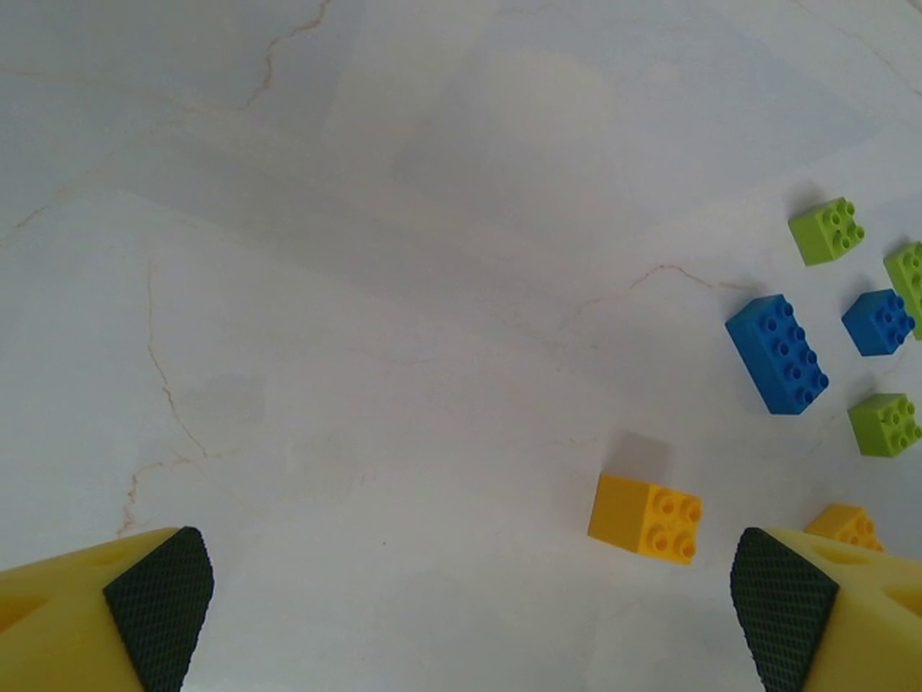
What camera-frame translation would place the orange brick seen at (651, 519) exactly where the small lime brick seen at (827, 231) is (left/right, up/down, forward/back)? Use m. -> Right 0.139 metres, up 0.147 metres and forward 0.092 metres
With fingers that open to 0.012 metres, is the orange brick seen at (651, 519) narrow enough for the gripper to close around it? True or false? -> False
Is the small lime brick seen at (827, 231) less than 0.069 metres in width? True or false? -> True
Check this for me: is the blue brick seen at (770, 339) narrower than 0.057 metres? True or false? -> True
